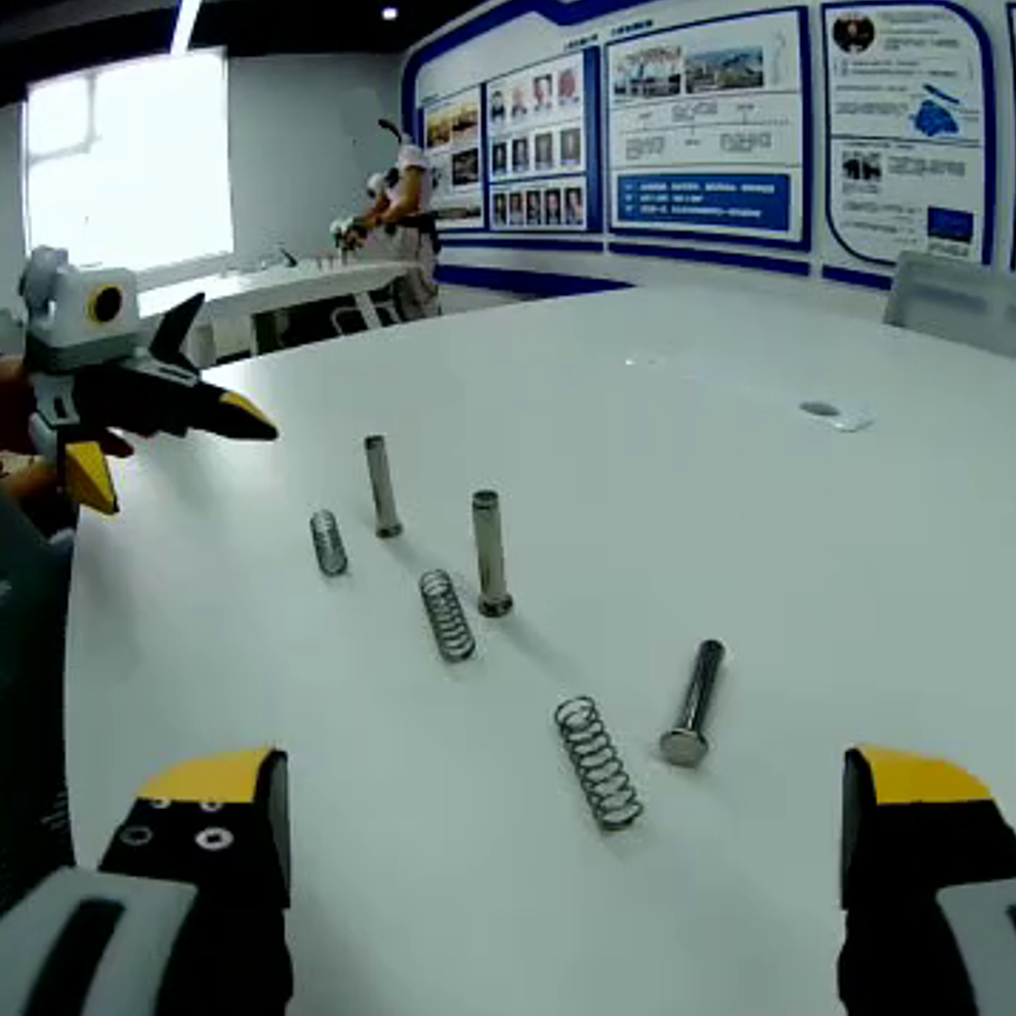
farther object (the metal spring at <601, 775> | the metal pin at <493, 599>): the metal pin
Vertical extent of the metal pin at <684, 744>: 1.5 centimeters
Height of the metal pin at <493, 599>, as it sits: 5.5 centimeters
